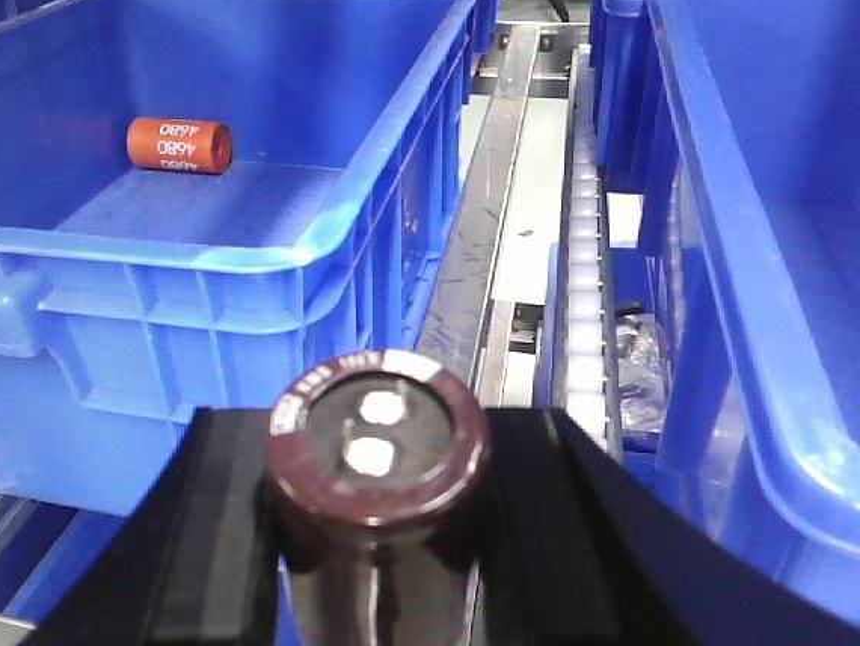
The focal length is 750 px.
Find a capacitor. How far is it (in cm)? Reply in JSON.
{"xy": [377, 444], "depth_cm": 9.4}
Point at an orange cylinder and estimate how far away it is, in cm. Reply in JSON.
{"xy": [181, 147], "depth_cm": 67.1}
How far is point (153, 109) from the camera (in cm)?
70.0
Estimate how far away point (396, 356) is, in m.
0.106
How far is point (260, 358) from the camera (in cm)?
27.3
